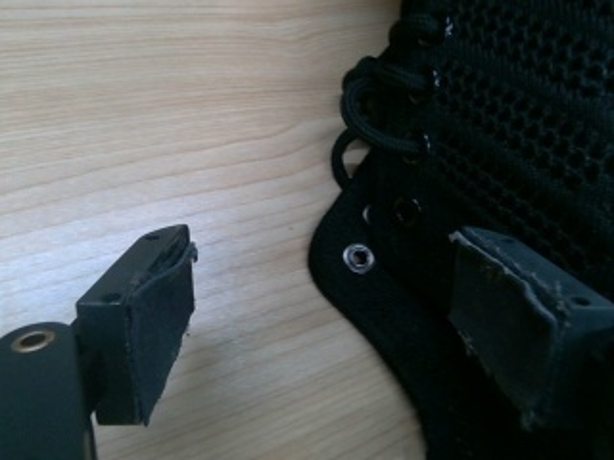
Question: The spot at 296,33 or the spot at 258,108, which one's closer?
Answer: the spot at 258,108

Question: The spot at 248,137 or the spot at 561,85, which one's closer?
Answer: the spot at 561,85

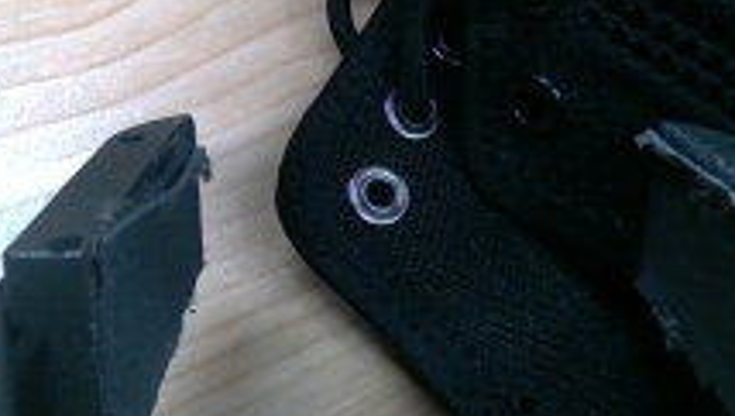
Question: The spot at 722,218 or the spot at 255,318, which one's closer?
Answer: the spot at 722,218

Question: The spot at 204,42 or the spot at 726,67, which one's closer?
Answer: the spot at 726,67

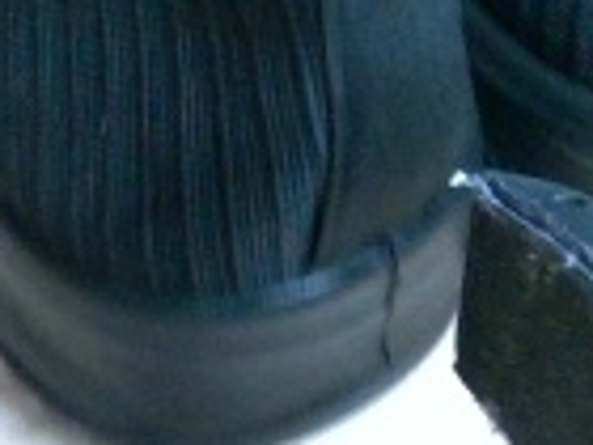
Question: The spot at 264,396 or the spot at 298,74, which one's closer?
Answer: the spot at 298,74

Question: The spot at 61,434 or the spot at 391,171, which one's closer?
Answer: the spot at 391,171

